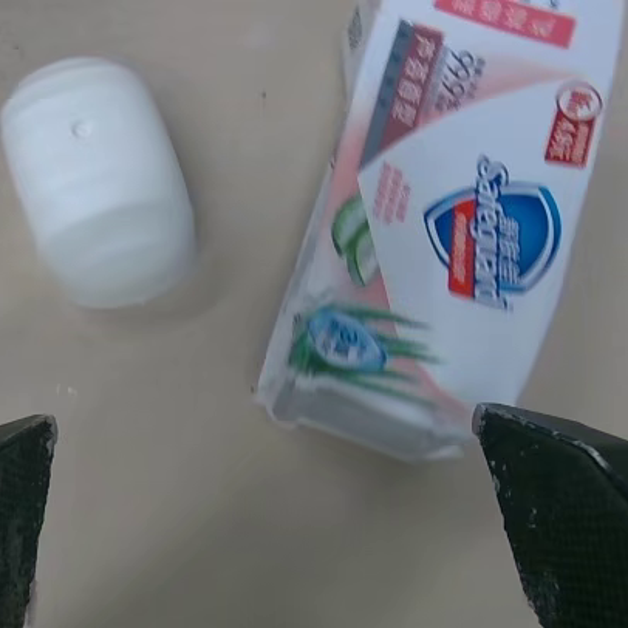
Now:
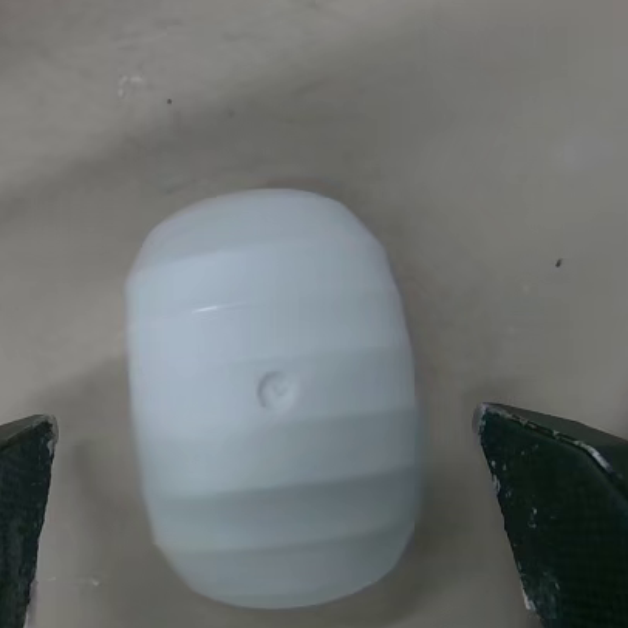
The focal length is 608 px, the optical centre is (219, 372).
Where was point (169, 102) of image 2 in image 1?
[15, 38]
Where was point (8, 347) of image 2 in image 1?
out of view
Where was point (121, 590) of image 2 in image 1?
[26, 301]
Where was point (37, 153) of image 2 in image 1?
out of view
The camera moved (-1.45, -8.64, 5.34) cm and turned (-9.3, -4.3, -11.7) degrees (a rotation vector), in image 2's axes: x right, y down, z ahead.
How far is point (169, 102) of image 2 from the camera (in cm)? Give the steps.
Same point in image 1: (15, 38)
Lens distortion: small
Without the rotation = (15, 38) rotated by (9.3, 4.3, 11.7) degrees = (133, -131)
Shift in y = -131 − 102 = -233 px
Pixels from centre = -131 − 372 = -503 px
Depth = (focal length × move down − pixels from centre × move ahead) ÷ shift = (608 × (-8.64) − (-503) × 5.34) ÷ (-233) = (-5253.12 − (-2686.02)) ÷ (-233) = -2567.1 ÷ (-233) = 11.0 cm
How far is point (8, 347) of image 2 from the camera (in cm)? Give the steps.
Same point in image 1: out of view, so can't triangulate
Depth by eye ≈ 10.5 cm
